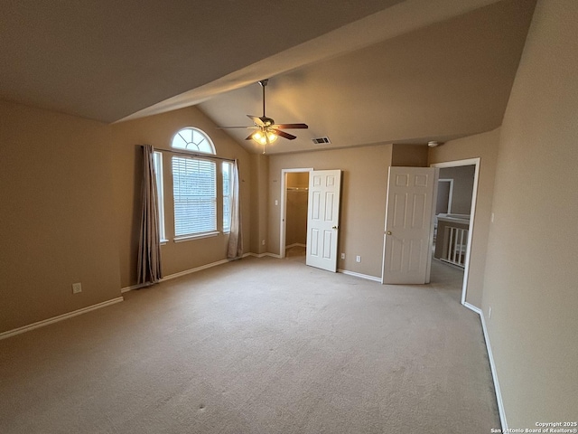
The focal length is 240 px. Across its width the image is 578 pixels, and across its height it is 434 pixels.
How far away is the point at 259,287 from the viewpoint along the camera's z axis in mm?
4047

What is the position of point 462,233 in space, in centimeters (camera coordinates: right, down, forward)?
(384, 37, 535)

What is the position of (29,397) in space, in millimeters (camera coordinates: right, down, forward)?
(-1956, 1358, 1826)

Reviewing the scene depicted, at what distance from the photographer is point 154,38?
1.49 metres

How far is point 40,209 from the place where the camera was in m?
2.67

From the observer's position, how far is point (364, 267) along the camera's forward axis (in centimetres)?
461

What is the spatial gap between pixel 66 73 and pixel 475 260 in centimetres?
502

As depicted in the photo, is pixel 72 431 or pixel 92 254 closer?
pixel 72 431

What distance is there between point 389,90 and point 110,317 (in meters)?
4.40

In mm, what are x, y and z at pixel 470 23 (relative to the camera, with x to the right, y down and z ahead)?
(1462, -1556, 1947)

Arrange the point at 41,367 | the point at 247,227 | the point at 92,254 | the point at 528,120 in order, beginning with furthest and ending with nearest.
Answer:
the point at 247,227, the point at 92,254, the point at 41,367, the point at 528,120

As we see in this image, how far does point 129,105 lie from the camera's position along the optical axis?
2523mm

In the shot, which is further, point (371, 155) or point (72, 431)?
point (371, 155)

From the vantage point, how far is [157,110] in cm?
301

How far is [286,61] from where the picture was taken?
183cm

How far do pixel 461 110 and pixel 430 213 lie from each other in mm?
1726

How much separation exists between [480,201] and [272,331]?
10.9 ft

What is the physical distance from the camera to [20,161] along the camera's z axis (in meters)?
2.50

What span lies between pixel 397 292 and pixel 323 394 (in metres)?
2.54

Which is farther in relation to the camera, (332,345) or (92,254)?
(92,254)

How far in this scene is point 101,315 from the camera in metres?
3.04

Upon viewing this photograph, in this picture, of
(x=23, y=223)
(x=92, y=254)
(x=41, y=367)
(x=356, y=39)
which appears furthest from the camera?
(x=92, y=254)

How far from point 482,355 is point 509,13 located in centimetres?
299
